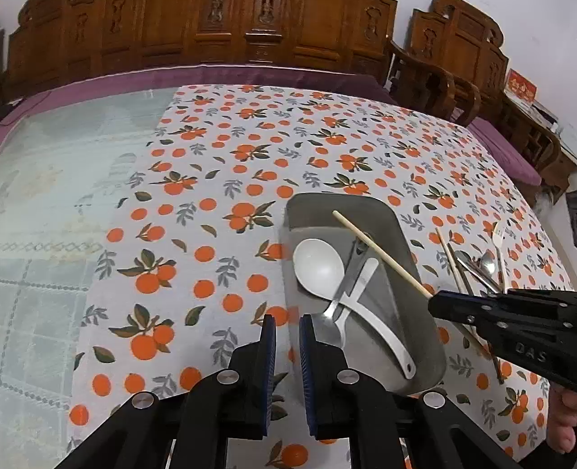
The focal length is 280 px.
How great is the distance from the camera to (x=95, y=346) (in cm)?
19.9

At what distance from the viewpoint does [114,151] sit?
1.281 feet

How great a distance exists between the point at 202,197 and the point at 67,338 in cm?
23.3

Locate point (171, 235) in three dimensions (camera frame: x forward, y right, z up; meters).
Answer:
(0.295, -0.132, 0.000)

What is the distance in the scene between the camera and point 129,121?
45.1 centimetres

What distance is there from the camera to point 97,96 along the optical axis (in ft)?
2.572

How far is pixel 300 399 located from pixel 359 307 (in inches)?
3.97

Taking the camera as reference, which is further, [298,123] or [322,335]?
[298,123]

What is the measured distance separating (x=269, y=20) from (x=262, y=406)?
1341 millimetres

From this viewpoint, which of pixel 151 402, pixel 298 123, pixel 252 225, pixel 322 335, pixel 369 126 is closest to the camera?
pixel 151 402

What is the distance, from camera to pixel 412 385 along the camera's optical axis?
0.215 metres

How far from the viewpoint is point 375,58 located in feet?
3.587

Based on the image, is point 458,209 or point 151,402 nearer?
point 151,402

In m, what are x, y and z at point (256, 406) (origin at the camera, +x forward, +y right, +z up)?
(0.069, -0.009, -0.049)

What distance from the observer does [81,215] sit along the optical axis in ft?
0.984

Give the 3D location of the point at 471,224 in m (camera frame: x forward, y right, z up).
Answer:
(0.393, 0.306, 0.022)

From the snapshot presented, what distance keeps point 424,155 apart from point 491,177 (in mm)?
212

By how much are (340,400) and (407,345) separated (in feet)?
0.705

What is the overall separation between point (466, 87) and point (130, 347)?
1121 millimetres

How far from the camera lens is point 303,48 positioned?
105.1cm

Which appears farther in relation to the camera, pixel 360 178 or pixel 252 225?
pixel 360 178

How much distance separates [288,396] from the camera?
206 mm

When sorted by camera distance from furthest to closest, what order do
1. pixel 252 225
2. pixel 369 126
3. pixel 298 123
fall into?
pixel 369 126, pixel 298 123, pixel 252 225
